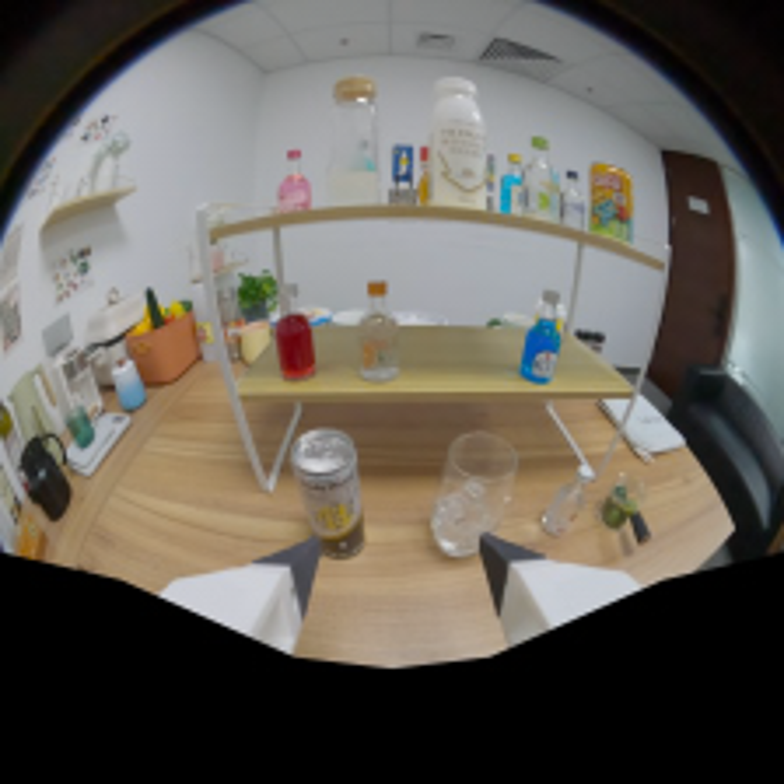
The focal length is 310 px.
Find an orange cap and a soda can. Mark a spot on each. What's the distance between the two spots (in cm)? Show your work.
Orange cap: pixel (376, 288), depth ≈ 26.8 cm
Soda can: pixel (327, 491), depth ≈ 23.3 cm
Difference across the image ≈ 17.9 cm
Depth difference = 26.8 − 23.3 = 3.5 cm
Total distance = √(difference across the image² + depth difference²) = √(17.9² + 3.5²) = 18.2 cm
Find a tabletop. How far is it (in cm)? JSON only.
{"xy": [176, 509], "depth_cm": 32.6}
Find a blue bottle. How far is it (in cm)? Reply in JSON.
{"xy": [540, 341], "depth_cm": 28.4}
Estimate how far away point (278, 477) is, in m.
0.398
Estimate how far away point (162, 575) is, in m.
0.233
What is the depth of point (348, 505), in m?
0.254
